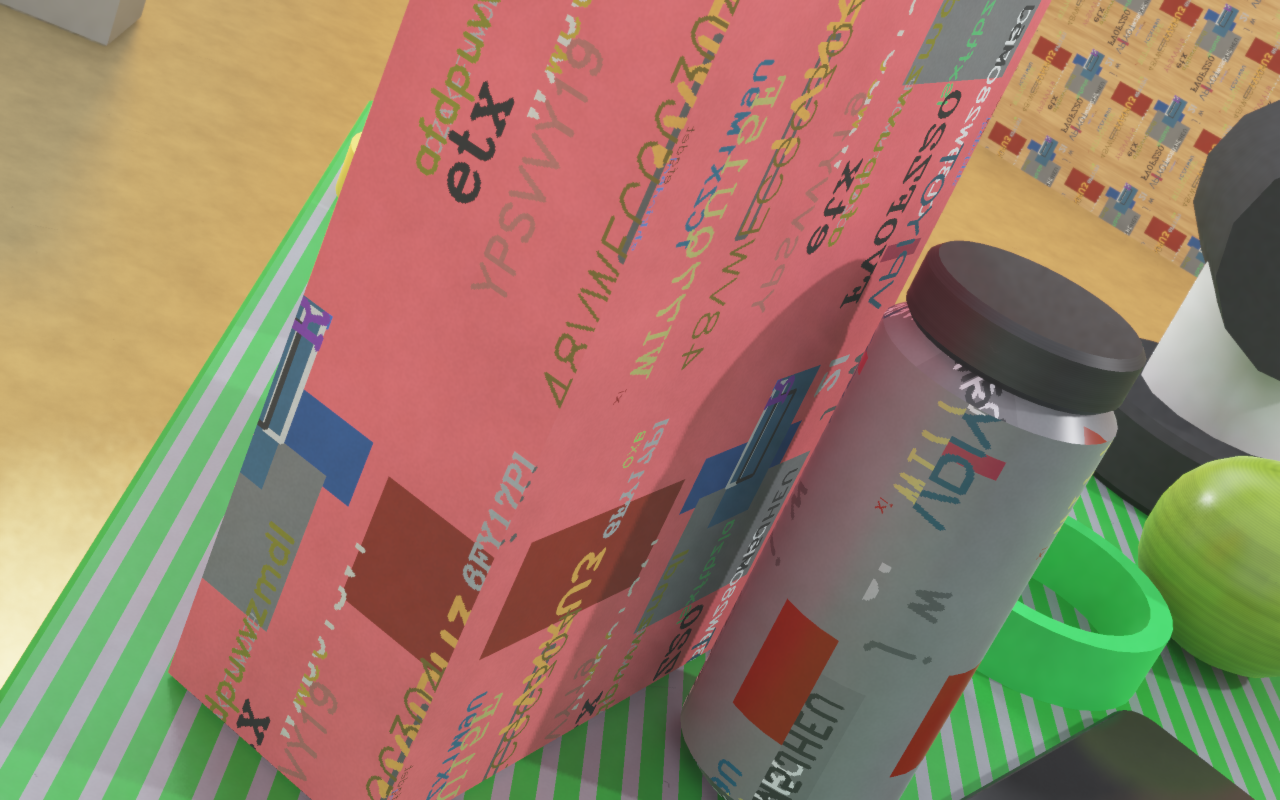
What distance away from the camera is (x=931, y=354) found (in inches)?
16.31

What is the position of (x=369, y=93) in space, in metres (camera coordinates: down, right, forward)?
(-0.452, -0.399, 2.730)

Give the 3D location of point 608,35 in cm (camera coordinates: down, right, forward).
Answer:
(-6.5, -0.6, 33.2)

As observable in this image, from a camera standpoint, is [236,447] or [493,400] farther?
[236,447]

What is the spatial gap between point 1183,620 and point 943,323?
25.9cm

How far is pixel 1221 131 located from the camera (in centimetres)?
364.7

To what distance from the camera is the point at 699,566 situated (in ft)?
1.553

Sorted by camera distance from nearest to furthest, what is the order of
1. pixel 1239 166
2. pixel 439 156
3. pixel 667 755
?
1. pixel 439 156
2. pixel 667 755
3. pixel 1239 166

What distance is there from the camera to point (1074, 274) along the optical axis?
3383 millimetres

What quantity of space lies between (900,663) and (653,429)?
89 millimetres

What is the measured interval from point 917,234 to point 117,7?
2183 millimetres

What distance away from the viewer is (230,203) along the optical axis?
2.212m

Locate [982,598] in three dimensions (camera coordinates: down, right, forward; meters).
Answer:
(0.046, 0.079, 0.429)

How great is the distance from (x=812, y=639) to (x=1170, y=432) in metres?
0.342

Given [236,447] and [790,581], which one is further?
[236,447]

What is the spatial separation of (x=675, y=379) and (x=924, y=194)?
98 mm

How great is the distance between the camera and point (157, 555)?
461 millimetres

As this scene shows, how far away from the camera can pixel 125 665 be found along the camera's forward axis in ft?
1.379

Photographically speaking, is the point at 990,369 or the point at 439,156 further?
the point at 990,369

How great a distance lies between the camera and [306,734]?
40.3cm

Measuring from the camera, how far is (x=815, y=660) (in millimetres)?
438

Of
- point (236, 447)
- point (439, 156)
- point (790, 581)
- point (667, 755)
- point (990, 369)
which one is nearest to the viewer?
point (439, 156)

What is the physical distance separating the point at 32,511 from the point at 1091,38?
2.779 metres
